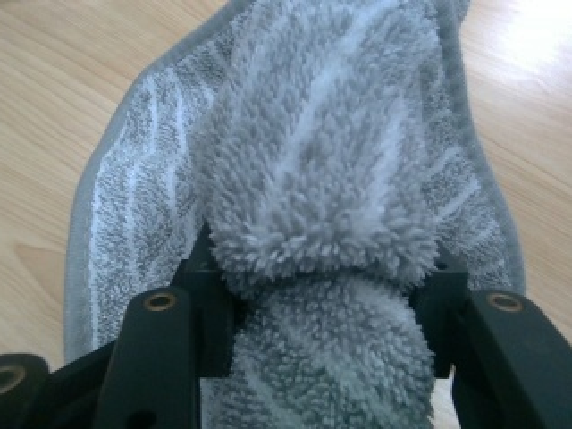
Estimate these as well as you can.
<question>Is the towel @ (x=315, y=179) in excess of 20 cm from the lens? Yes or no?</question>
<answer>No</answer>
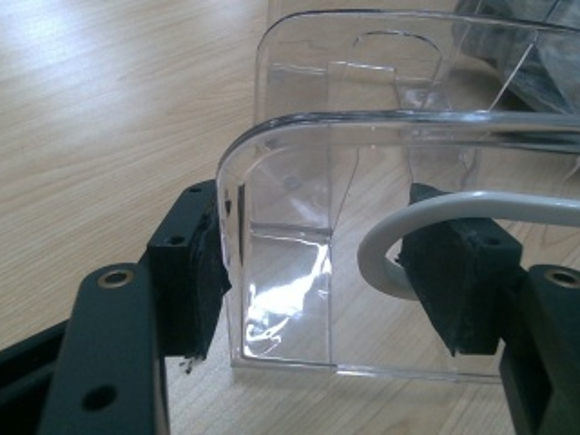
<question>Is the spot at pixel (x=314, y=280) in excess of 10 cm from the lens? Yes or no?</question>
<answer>Yes</answer>
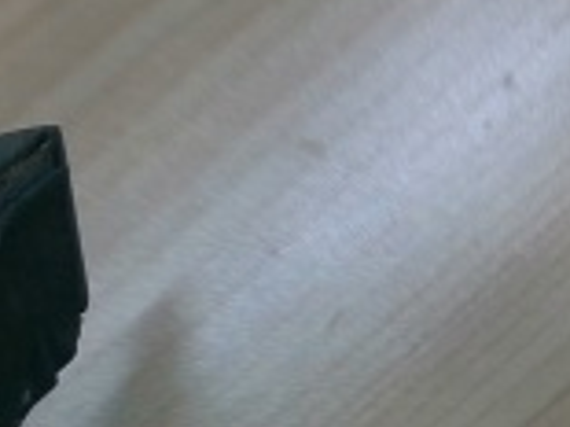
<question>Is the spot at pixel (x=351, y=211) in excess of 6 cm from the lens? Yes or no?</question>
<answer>Yes</answer>
